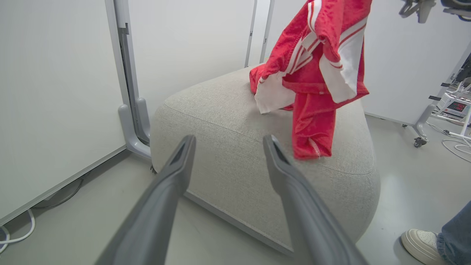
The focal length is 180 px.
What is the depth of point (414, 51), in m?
1.03
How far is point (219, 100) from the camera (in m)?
0.46
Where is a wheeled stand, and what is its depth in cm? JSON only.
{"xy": [419, 133], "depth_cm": 113.2}
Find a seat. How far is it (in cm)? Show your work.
Location: (228, 121)
Edges: (150, 124), (379, 194)
Size in the image = √((379 - 150)² + (194 - 124)²) = 239 px
Physical size ≈ 53.2 cm
Distance = focal length · physical size / size in the image = 180 · 53.2 / 239 = 40.1 cm
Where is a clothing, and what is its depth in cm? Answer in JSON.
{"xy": [316, 73], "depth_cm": 28.7}
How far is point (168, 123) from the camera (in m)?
0.45
